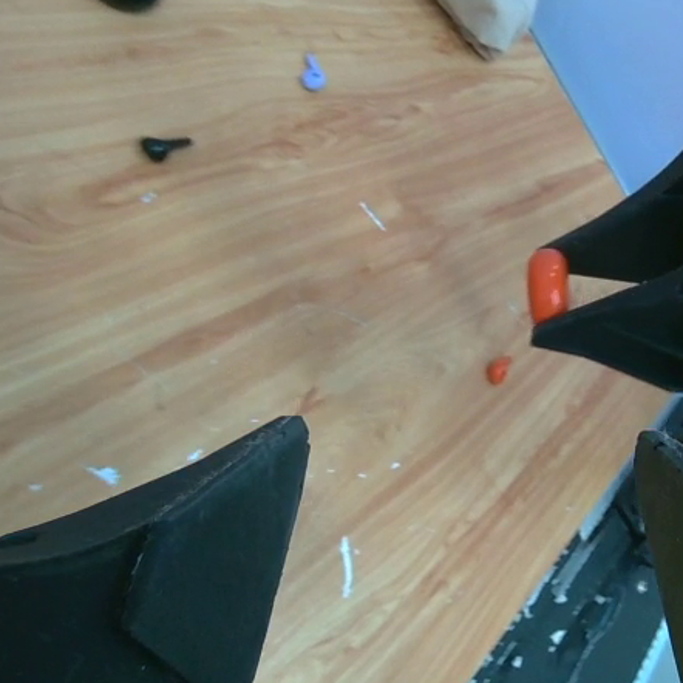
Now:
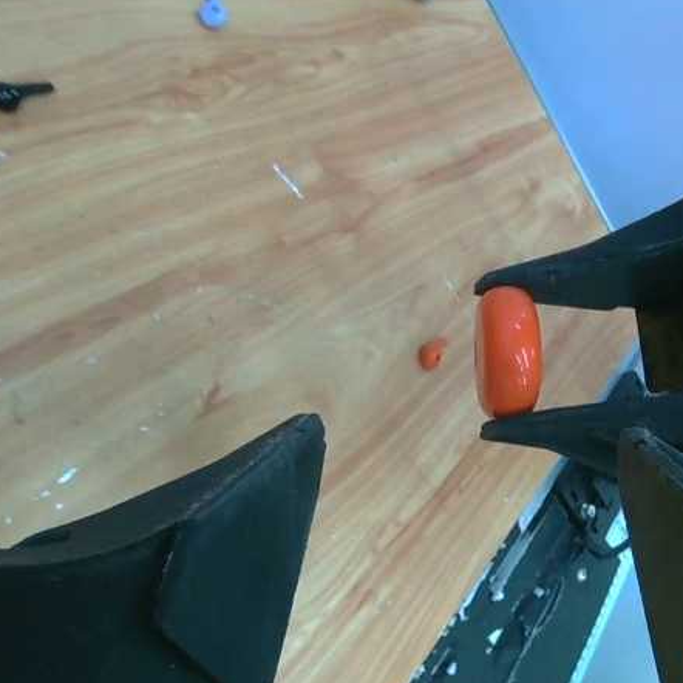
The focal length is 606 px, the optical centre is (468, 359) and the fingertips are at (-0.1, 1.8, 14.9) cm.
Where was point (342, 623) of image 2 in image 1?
[417, 606]
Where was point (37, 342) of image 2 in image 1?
[174, 344]
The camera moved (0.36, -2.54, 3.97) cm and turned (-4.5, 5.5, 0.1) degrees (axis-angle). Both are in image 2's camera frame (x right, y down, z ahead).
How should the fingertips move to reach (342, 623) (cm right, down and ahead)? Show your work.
In image 1: (417, 606)
Lens distortion: small
Without the rotation = (417, 606) rotated by (4.5, -5.5, -0.1) degrees = (360, 555)
Shift in y = 555 - 623 = -68 px
Pixels from centre = 555 - 359 = 196 px
Depth = (focal length * move down - pixels from centre * move ahead) / shift = (606 * (-2.54) - 196 * 3.97) / (-68) = (-1539.24 - 778.12) / (-68) = -2317.36 / (-68) = 34.1 cm
Right of the camera ≈ -7.2 cm
Down from the camera ≈ 15.0 cm
From the fingertips = (right, down, depth) - fingertips = (-7.2, 15.0, 34.1) - (-0.1, 1.8, 14.9) = (-7.1, 13.2, 19.2) cm
Between the fingers? no
